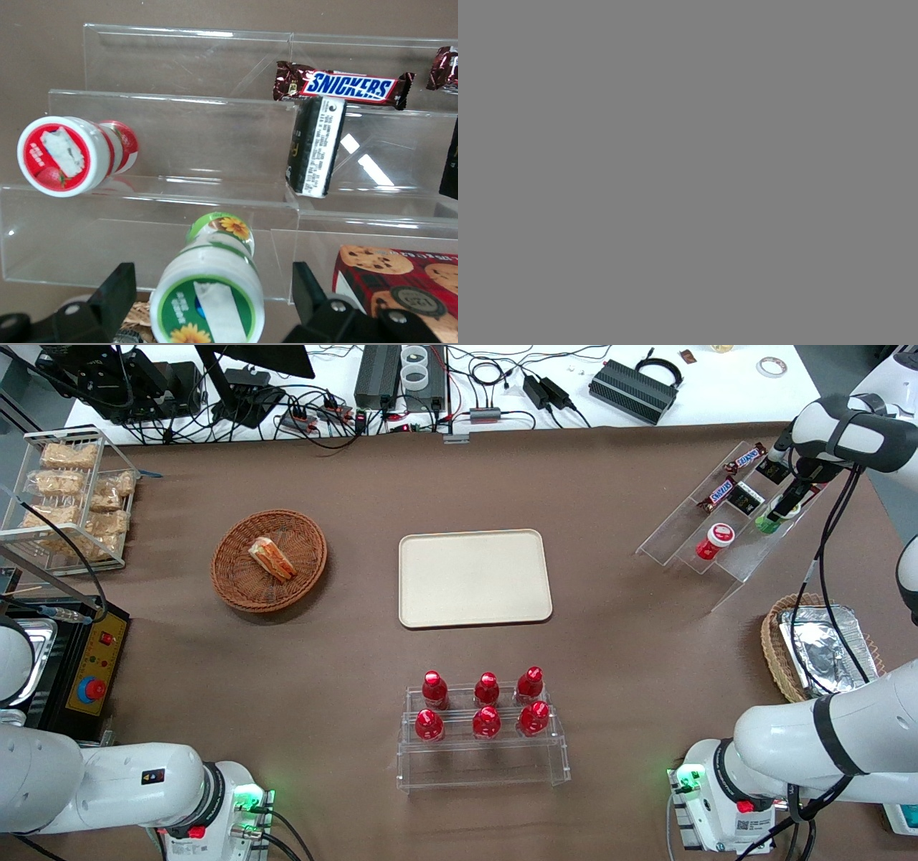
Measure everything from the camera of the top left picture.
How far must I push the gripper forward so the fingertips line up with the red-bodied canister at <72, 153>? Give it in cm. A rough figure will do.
Around 3cm to go.
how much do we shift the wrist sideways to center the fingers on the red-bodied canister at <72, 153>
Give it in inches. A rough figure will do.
Probably 4in left.
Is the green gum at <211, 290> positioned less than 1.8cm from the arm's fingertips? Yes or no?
No.
